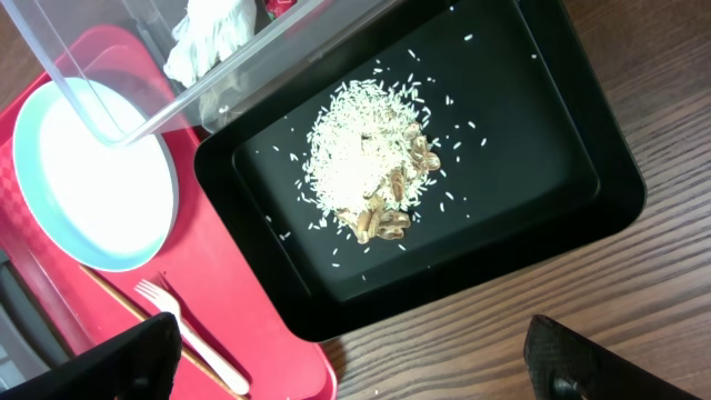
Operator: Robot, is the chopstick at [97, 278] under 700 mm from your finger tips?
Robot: Yep
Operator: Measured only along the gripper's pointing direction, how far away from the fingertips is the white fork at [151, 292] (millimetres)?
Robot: 226 mm
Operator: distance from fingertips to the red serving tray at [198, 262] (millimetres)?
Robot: 302 mm
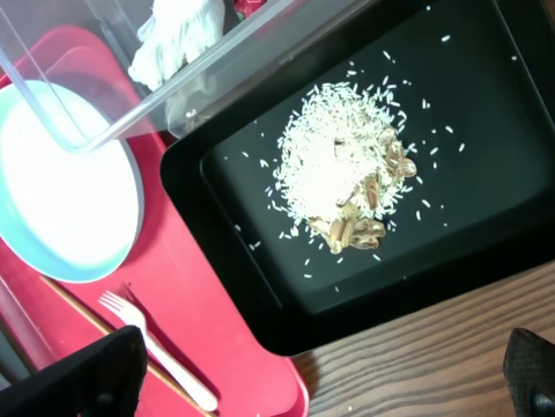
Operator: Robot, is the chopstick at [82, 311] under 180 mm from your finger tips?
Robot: Nope
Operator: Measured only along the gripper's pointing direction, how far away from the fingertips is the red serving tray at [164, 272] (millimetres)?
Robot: 224 mm
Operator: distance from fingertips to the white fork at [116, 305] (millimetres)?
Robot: 353 mm
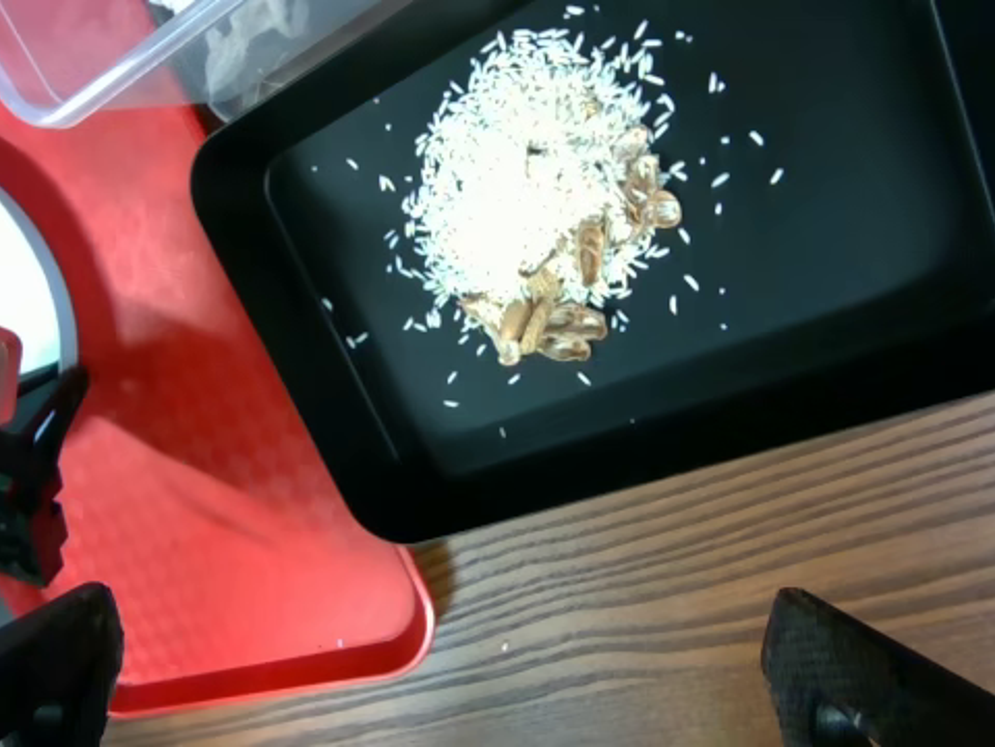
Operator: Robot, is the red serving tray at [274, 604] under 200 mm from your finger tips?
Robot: Nope
